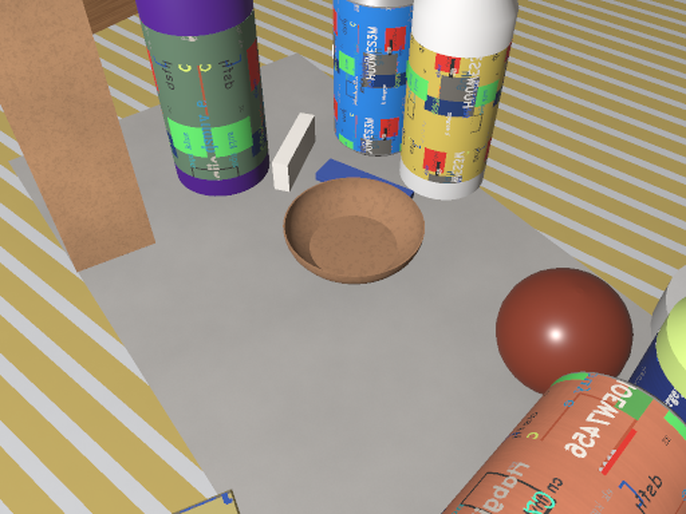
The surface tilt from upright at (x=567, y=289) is 81 degrees.
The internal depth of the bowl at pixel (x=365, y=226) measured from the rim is 20 millimeters.
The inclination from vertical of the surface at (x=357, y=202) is 48 degrees.
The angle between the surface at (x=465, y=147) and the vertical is 0 degrees.
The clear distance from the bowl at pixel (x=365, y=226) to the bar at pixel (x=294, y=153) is 31 millimeters.
